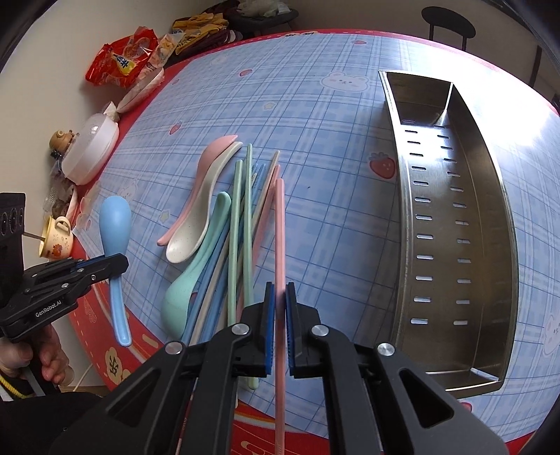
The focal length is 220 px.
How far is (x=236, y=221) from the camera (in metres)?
0.182

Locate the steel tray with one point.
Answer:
(496, 224)

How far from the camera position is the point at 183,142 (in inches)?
10.89

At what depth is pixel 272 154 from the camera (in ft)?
0.694

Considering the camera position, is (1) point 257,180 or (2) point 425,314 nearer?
(2) point 425,314

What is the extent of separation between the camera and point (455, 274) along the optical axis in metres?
0.120

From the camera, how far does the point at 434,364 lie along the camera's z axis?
0.103 meters

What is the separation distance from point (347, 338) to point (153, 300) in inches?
8.19

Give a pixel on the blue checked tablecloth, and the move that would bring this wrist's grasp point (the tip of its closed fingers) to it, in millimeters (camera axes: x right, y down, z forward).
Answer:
[315, 122], offset (39, -157, 82)

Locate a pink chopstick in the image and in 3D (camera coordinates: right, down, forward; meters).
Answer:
(280, 224), at (0.001, -0.006, 0.144)

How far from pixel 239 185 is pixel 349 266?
0.397ft

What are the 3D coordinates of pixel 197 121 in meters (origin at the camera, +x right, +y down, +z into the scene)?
(-0.125, -0.173, 0.286)

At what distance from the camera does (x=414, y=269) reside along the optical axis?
134 mm

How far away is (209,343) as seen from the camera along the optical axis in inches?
2.68

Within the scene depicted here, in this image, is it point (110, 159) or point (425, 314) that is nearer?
point (425, 314)

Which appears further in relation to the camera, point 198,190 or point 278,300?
point 198,190

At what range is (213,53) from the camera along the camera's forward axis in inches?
17.19

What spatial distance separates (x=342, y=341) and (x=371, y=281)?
85 mm

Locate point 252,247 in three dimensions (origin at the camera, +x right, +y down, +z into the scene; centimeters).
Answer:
(-2.1, 1.2, 17.6)

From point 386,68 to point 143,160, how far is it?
420 mm
